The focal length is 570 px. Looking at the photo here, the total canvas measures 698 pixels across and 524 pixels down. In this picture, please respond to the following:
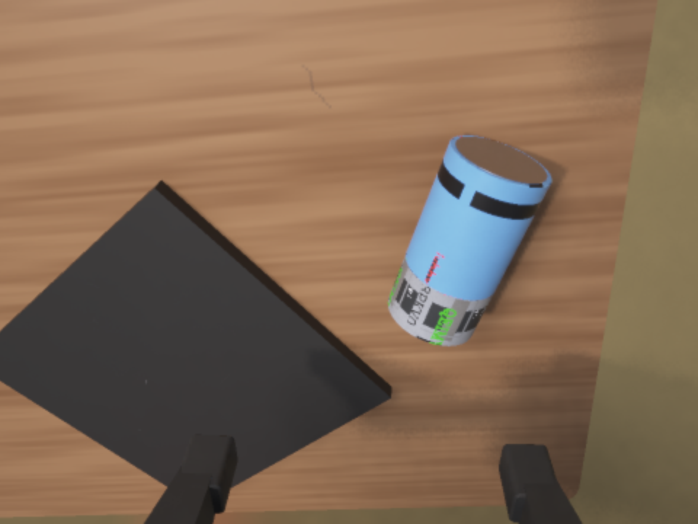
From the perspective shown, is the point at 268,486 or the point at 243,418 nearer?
the point at 243,418

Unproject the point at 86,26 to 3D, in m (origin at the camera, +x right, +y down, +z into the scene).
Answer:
(-0.063, -0.056, 0.139)

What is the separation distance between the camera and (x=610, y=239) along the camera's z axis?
16.0 cm

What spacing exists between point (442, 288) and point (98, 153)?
0.10m

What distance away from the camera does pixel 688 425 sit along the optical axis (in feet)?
0.65

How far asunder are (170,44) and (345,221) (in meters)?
0.06

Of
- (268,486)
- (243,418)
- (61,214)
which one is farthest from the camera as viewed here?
(268,486)

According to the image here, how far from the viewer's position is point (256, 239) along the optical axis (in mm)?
168

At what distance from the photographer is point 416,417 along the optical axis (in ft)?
0.67

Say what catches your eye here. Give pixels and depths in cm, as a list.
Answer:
- tile [179, 348]: 18.7 cm
- battery [466, 237]: 13.4 cm

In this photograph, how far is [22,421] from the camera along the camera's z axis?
0.721 feet

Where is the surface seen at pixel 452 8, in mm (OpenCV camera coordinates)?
(24, -58, 130)

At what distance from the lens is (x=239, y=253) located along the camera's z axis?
169 millimetres

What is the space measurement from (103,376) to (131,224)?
0.06 metres

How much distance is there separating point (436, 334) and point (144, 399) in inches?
4.37

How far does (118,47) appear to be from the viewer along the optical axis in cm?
14.1

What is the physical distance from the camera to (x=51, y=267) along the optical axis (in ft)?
0.59
